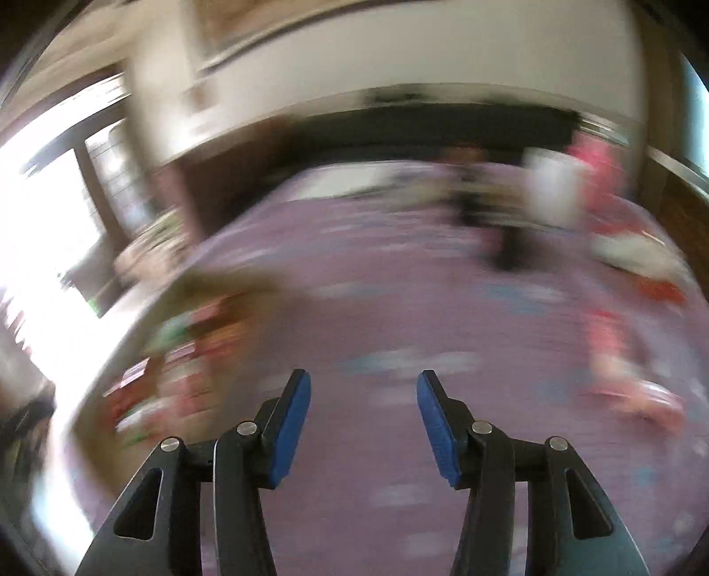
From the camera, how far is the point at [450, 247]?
12.5 in
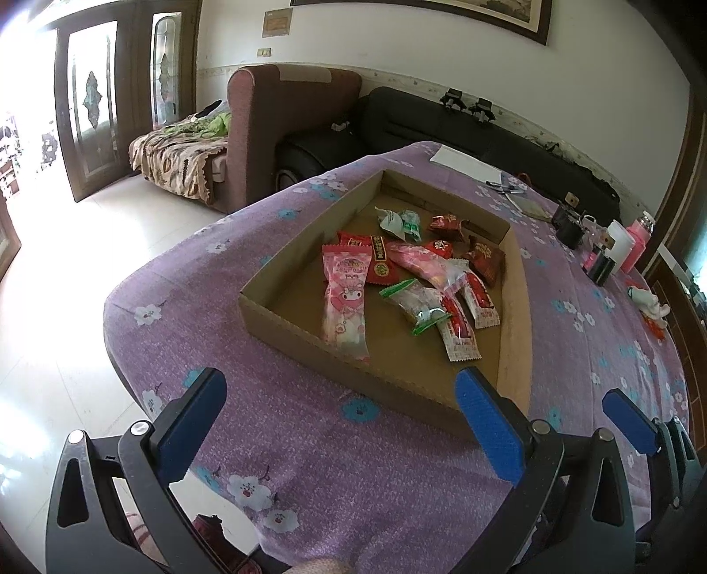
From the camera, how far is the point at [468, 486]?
4.9 in
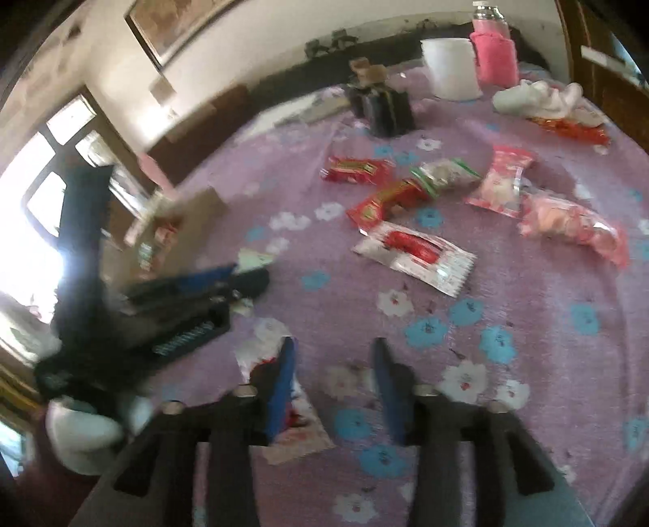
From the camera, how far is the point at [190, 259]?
10.7 in
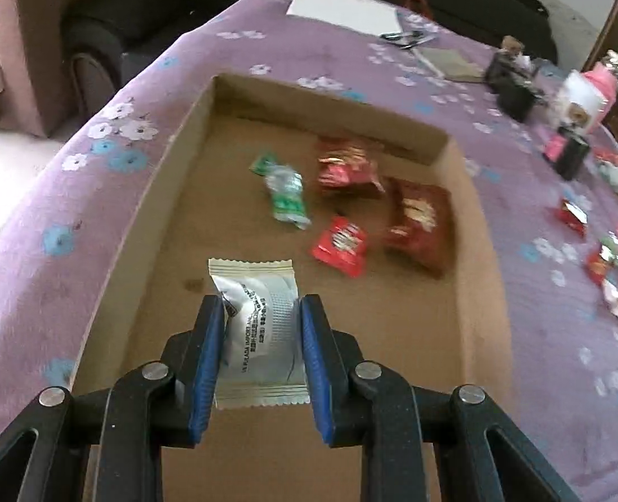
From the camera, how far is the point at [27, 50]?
28.6 in
